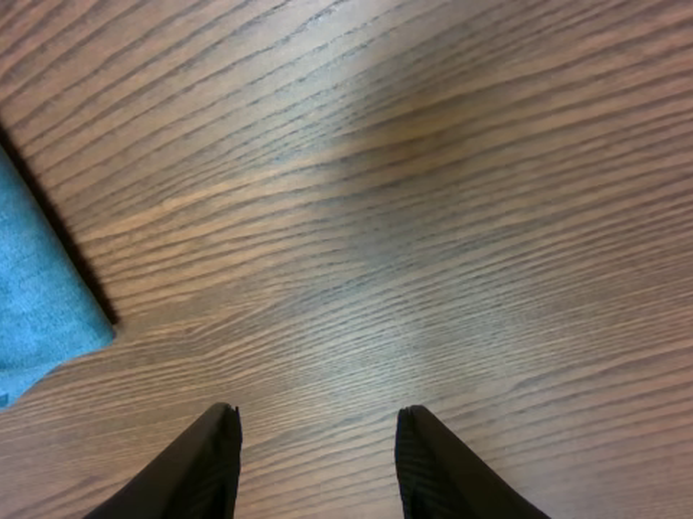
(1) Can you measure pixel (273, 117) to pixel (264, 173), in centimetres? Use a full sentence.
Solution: Pixel (273, 117) and pixel (264, 173) sit about 2.7 cm from each other.
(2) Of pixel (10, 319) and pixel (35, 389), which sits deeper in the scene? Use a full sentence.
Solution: Between pixel (10, 319) and pixel (35, 389), the greater distance from the camera belongs to pixel (35, 389).
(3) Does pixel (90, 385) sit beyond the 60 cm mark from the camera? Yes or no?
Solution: no
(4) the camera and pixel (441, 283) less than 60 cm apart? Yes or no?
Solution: yes
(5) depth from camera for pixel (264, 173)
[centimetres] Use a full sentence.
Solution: The camera sees pixel (264, 173) at a depth of 22.7 cm.
